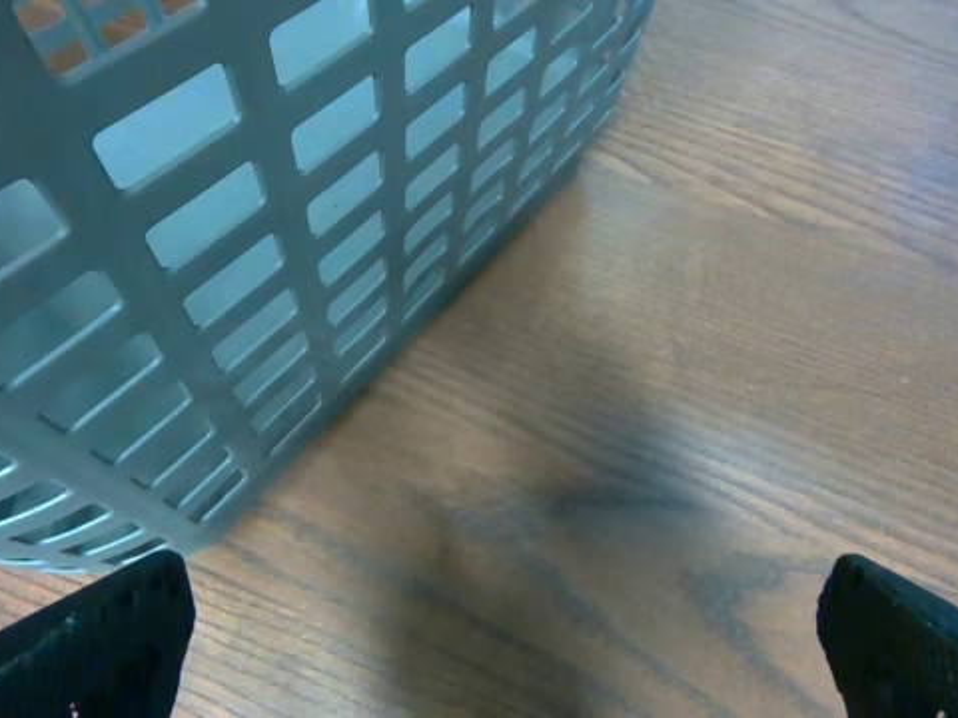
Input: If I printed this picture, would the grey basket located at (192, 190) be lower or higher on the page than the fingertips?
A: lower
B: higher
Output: B
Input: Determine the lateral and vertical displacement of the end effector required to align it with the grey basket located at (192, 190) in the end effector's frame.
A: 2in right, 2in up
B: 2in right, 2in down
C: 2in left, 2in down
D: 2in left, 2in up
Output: D
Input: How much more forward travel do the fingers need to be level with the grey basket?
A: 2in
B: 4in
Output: A
